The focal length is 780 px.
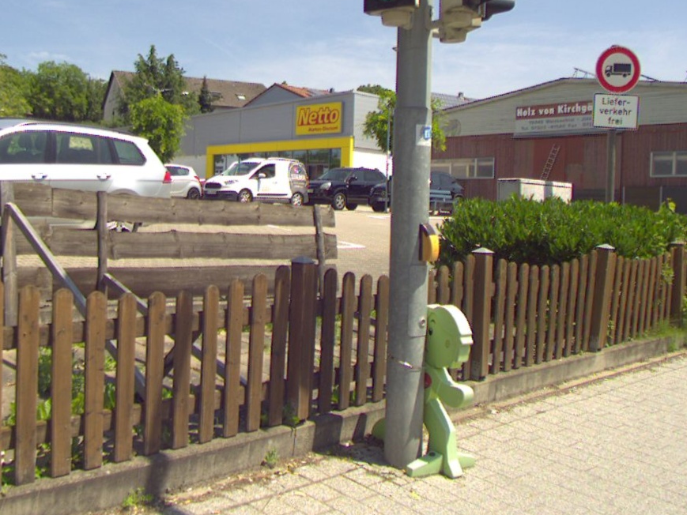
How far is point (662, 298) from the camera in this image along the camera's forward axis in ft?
26.1

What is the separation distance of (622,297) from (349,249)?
5616mm

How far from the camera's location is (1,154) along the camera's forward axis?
390 inches

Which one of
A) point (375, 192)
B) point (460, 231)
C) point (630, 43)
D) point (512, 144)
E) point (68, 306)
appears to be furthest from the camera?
point (512, 144)

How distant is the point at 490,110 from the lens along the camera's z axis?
50.5 metres

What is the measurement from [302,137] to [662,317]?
146 feet

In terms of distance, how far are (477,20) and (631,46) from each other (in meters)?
7.44

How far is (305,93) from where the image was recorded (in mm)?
60624

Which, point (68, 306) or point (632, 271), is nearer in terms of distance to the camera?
point (68, 306)

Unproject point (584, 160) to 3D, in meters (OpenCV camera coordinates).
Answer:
(13.13, -5.29, 47.14)

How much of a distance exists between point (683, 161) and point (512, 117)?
9196mm

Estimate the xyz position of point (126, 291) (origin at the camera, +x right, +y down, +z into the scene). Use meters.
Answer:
(-1.57, 0.25, 5.57)

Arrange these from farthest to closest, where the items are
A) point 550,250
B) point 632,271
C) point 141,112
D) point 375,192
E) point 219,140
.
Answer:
point 219,140
point 141,112
point 375,192
point 550,250
point 632,271

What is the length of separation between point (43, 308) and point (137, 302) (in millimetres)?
1164

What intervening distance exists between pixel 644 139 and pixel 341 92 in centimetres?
1684

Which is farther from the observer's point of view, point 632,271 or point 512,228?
point 512,228

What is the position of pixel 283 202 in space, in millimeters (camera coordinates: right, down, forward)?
(-543, -469, 6987)

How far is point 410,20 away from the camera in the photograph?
4.06 meters

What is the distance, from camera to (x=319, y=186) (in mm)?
29824

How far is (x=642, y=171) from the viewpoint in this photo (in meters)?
45.3

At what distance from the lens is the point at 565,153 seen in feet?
157

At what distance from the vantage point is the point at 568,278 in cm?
644
